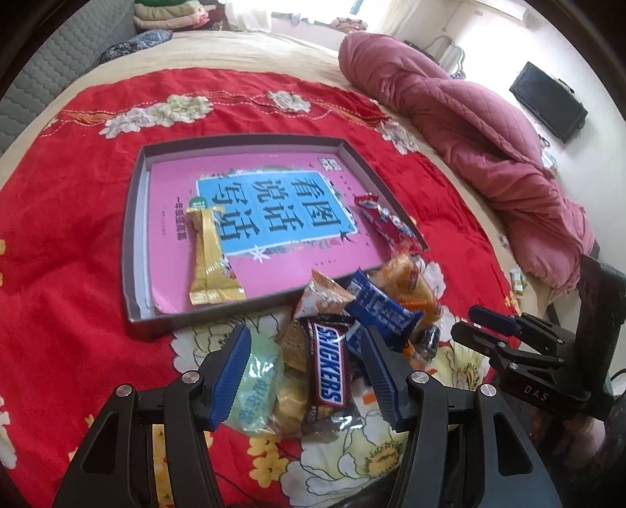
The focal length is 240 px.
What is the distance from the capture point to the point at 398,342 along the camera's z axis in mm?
162

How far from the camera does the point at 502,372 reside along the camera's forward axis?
11.3 cm

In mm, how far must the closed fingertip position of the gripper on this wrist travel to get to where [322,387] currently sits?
44

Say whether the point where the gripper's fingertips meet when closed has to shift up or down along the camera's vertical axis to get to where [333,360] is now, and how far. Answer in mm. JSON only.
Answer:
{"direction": "down", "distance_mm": 26}

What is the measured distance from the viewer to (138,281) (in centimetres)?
16.2

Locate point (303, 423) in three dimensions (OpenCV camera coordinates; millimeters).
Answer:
(-3, 102, 135)

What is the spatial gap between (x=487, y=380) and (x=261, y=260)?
12.69 inches

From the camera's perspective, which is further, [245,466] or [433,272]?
[433,272]

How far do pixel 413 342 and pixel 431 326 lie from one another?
2.5 centimetres

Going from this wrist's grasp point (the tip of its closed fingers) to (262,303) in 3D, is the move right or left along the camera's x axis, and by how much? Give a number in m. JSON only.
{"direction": "left", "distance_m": 0.034}

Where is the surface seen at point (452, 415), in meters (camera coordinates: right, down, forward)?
(0.050, 0.051, 0.061)

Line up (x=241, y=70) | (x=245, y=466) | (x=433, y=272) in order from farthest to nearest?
(x=241, y=70), (x=433, y=272), (x=245, y=466)

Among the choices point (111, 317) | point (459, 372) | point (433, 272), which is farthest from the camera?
point (433, 272)

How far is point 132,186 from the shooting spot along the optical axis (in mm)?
185

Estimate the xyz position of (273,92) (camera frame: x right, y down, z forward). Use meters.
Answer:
(-0.075, -0.381, 0.420)

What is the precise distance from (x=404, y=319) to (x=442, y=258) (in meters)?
0.189

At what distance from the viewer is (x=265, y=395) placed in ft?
0.520

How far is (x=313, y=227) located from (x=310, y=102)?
0.360 metres

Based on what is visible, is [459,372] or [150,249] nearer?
[150,249]

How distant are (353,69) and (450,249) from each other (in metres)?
0.697

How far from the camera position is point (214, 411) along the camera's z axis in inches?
2.53

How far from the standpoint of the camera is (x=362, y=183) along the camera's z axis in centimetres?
33.4

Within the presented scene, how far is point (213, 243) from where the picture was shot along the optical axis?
0.173 metres

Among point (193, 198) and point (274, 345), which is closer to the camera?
point (274, 345)

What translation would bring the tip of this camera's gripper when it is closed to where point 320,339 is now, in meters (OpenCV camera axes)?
(0.008, 0.013, 0.026)

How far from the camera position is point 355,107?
468mm

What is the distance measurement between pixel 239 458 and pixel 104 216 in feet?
0.835
